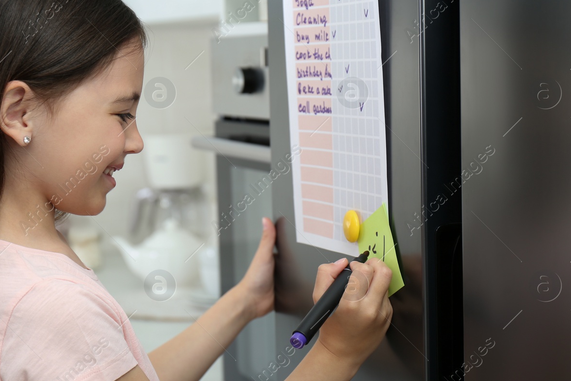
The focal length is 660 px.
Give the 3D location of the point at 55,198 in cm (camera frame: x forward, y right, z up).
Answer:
(64, -23, -1)

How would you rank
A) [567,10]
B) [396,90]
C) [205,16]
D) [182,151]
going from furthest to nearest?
[182,151], [205,16], [396,90], [567,10]

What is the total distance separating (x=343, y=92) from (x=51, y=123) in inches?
11.2

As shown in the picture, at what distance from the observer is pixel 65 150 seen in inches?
23.9

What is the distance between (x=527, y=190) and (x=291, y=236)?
1.08 ft

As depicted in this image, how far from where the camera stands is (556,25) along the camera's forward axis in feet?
1.64

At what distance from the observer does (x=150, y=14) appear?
153 cm

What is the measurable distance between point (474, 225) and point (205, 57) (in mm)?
1474

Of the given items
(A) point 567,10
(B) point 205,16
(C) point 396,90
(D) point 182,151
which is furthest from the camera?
(D) point 182,151

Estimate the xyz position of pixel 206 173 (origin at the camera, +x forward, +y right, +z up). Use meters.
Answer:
(1.89, -0.23, 0.05)

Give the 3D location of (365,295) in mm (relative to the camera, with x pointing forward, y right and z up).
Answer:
(622, 75, -99)

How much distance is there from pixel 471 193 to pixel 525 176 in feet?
0.17

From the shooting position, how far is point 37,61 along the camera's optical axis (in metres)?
0.58

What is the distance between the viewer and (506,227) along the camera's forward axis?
21.5 inches

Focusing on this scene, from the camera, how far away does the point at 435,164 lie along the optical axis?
1.97 feet

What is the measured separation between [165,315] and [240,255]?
1.61 ft

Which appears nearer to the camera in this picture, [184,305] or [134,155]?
[184,305]

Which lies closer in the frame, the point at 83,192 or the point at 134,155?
the point at 83,192

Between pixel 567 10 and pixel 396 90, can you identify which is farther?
pixel 396 90

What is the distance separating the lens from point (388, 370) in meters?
0.67

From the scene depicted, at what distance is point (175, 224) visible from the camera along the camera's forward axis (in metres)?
1.73

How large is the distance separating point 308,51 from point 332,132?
96 millimetres

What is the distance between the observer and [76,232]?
190 centimetres
